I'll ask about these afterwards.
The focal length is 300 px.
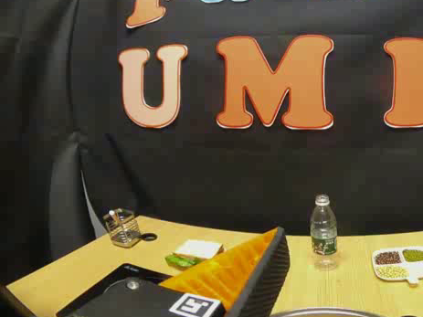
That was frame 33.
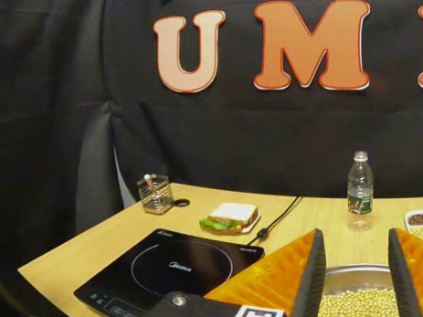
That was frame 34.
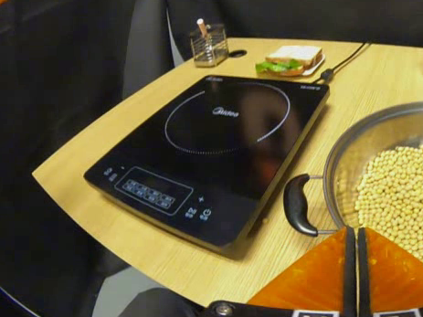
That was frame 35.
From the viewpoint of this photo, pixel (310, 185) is 33.3 centimeters away.
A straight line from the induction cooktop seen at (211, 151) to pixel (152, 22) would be 78.3 centimeters long.
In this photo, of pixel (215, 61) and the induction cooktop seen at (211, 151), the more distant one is pixel (215, 61).
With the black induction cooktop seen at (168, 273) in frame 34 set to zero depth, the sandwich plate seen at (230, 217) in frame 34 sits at 18.2 centimeters.
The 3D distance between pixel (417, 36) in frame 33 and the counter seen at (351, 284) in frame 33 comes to 78.7 centimeters.
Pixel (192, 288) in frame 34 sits 44.6 centimeters from the camera.
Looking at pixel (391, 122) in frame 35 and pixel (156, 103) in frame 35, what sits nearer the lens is pixel (391, 122) in frame 35.
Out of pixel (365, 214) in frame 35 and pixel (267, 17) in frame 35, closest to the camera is pixel (365, 214) in frame 35.
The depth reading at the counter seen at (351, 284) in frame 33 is 52.6 centimeters.
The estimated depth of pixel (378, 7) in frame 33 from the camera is 63.9 centimeters.
